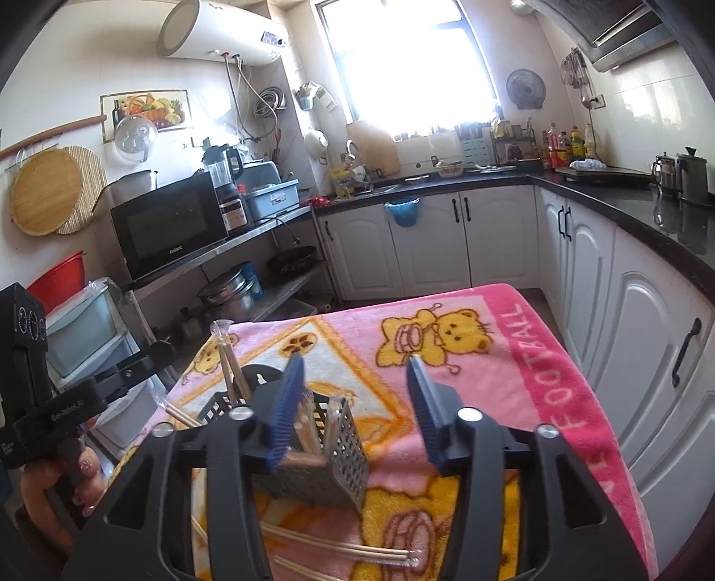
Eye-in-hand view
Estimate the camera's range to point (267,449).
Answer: 6.6 centimeters.
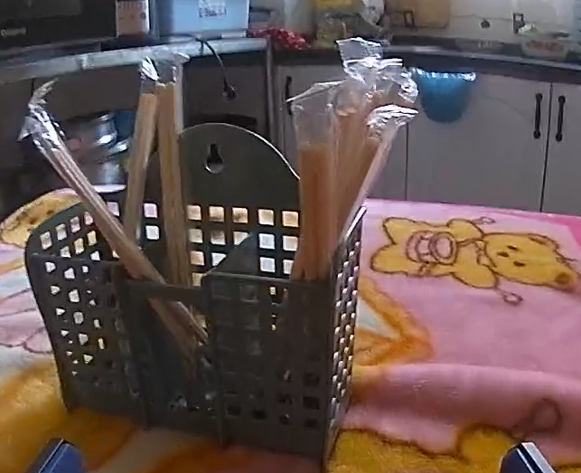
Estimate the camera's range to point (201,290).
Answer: 26.0 centimeters.
